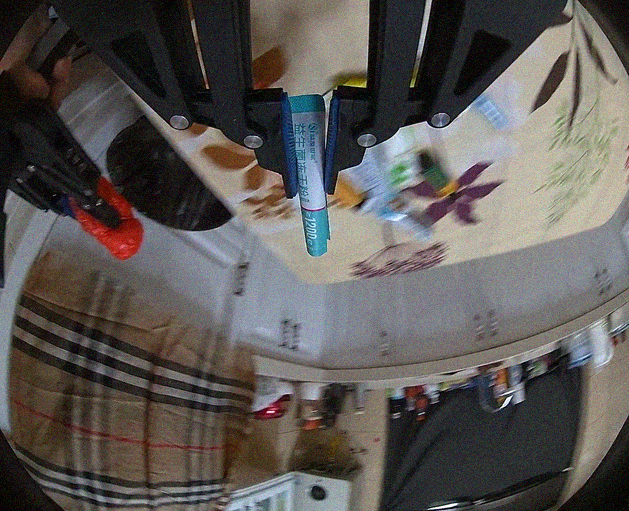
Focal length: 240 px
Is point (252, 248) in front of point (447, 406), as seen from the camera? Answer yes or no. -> yes
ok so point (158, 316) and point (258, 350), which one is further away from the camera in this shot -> The more distant is point (258, 350).
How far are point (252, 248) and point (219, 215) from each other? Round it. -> That's roughly 0.39 m.
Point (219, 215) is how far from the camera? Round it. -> Depth: 0.45 m.
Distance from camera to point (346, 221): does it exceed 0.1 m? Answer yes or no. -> yes
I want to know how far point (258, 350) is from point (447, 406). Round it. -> Looks like 1.29 m.
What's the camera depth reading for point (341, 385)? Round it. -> Close to 1.34 m.
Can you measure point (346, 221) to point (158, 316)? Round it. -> The distance is about 0.41 m.
